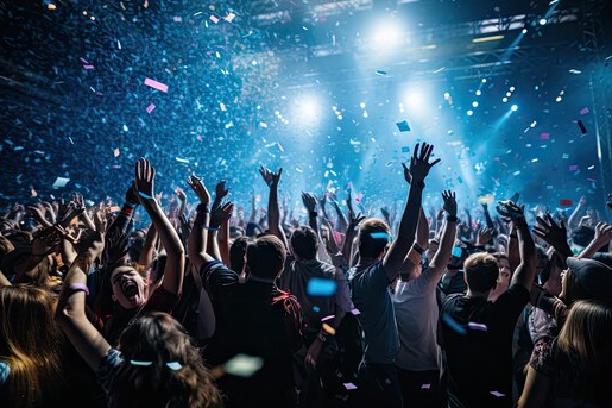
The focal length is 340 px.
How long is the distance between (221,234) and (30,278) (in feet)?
4.49

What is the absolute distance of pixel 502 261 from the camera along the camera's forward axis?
3032mm

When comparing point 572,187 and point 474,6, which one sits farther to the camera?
point 572,187

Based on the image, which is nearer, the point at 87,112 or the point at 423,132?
the point at 87,112

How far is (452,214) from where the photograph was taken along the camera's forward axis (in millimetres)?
2687

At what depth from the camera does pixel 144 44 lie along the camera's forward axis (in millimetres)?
11329

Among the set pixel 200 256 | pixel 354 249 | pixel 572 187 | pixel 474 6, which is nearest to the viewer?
pixel 200 256

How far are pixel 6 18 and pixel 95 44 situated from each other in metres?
1.99

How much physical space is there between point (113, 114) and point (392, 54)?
1051 cm

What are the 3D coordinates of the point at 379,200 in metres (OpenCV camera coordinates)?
(4.30, -0.21, 19.60)

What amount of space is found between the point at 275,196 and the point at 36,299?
1.93 meters

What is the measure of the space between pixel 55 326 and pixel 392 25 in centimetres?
1315

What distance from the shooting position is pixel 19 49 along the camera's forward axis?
9172 millimetres

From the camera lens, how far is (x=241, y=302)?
1935 mm

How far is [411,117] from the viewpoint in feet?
58.6

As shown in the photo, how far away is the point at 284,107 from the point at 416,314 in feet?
56.0

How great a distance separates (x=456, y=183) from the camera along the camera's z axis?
69.1 feet

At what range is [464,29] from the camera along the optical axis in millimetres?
12516

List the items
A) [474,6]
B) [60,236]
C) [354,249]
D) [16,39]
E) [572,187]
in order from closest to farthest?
[60,236] < [354,249] < [16,39] < [474,6] < [572,187]

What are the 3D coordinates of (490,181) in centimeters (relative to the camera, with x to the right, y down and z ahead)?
(928, -114, 1675)

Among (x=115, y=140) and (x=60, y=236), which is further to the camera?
(x=115, y=140)

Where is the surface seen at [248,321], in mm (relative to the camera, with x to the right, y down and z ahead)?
(-318, 660, 1932)

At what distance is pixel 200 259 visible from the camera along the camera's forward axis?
213 centimetres
